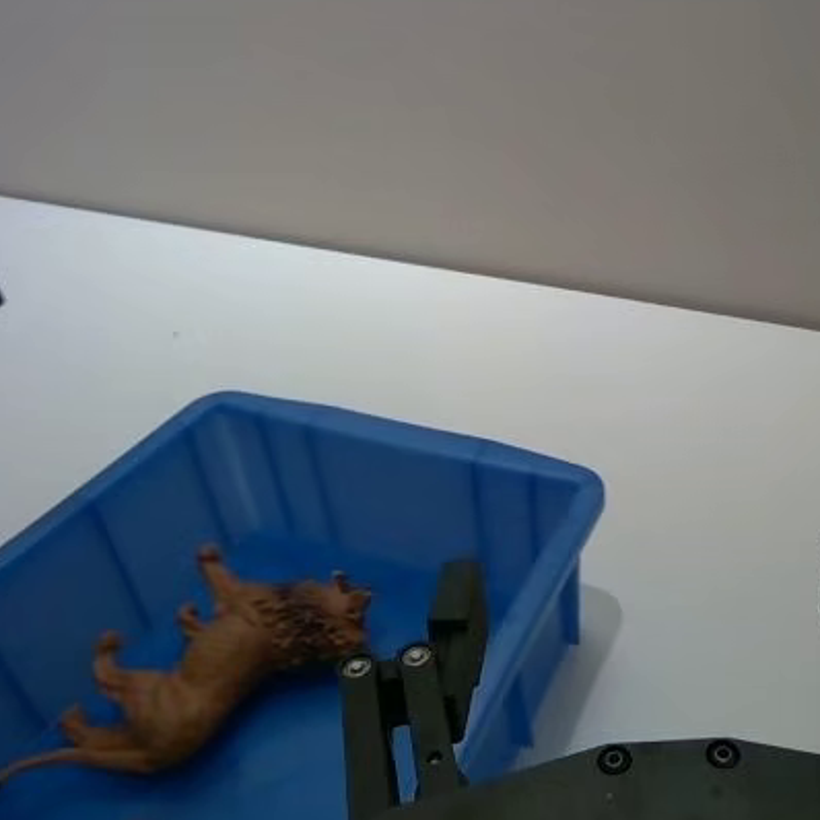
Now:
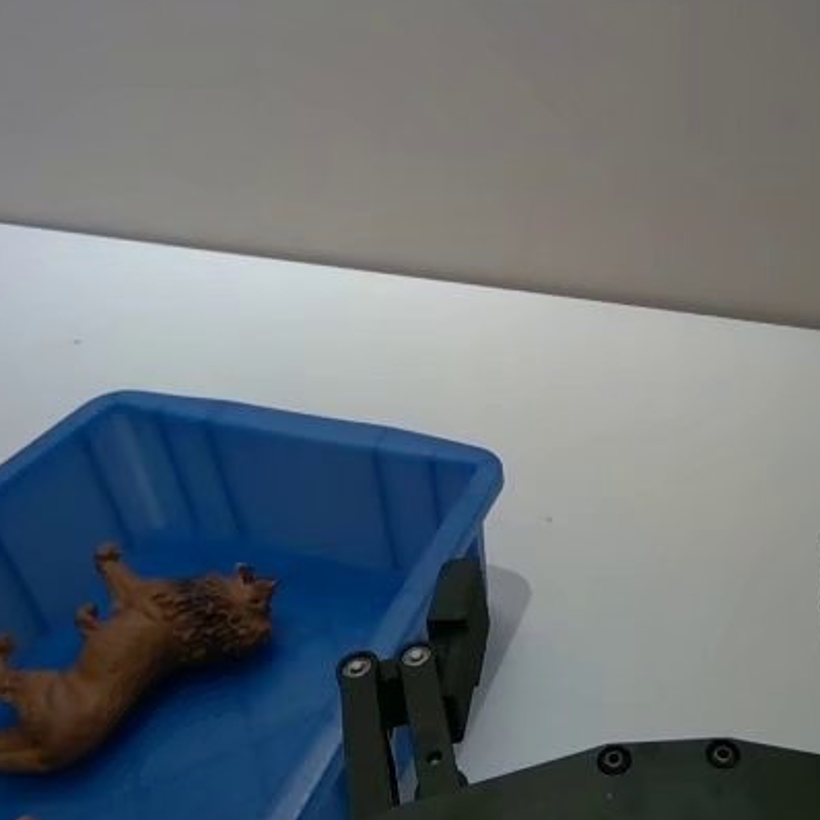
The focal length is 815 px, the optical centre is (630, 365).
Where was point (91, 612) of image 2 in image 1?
[192, 613]
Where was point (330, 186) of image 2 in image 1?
[421, 188]
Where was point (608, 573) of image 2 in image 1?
[703, 598]
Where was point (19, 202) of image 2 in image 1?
[123, 197]
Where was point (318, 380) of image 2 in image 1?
[407, 383]
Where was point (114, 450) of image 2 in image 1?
[215, 449]
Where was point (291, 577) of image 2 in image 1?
[383, 586]
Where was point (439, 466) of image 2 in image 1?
[540, 483]
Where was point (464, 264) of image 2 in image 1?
[550, 269]
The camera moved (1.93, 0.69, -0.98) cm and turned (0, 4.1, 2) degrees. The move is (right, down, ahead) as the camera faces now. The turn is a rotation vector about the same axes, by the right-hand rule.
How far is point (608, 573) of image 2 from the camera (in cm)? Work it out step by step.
Same point in image 1: (703, 598)
Lens distortion: small
Without the rotation = (703, 598) rotated by (0, -4.1, -2) degrees = (653, 595)
Disparity in x = 653 - 608 = 45 px
Pixels from centre = 653 - 630 = 23 px
Depth = (focal length * move right - pixels from centre * move ahead) / disparity = (815 * 1.93 - 23 * (-0.98)) / 45 = (1572.95 - (-22.54)) / 45 = 1595.49 / 45 = 35.5 cm
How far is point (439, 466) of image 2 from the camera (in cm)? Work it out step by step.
Same point in image 1: (540, 483)
Lens distortion: small
Without the rotation = (540, 483) rotated by (0, -4.1, -2) degrees = (485, 488)
Disparity in x = 485 - 439 = 46 px
Pixels from centre = 485 - 630 = -145 px
Depth = (focal length * move right - pixels from centre * move ahead) / disparity = (815 * 1.93 - (-145) * (-0.98)) / 46 = (1572.95 - 142.1) / 46 = 1430.85 / 46 = 31.1 cm
